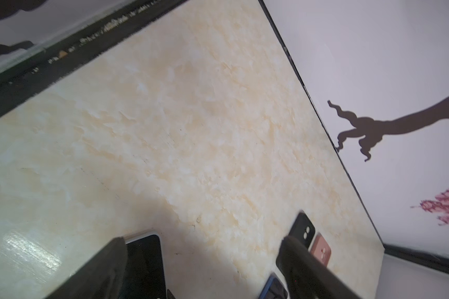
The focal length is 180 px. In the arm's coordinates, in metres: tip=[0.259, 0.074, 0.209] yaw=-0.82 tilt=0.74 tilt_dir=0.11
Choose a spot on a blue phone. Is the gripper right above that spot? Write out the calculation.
Blue phone: pixel (272, 298)
Spot straight below the gripper: (137, 198)
Offset right in the picture ≈ 0.292 m
Offset up in the picture ≈ -0.227 m
Picture right, in the arm's axes = (cos(yaw), sin(yaw)) = (cos(-0.82), sin(-0.82)) = (0.682, -0.731)
Picture up, in the arm's axes = (-sin(yaw), cos(yaw)) = (0.731, 0.682)
Move = offset right × picture right + offset up × picture up = 0.292 × (0.682, -0.731) + (-0.227) × (0.731, 0.682) = (0.033, -0.368) m
Target = tip + move = (0.259, 0.074) + (0.033, -0.368) = (0.292, -0.294) m
Distance to move = √(0.033² + (-0.368)²) = 0.369 m
Lined up (within 0.02 m)? 0.369 ≥ 0.02, so no
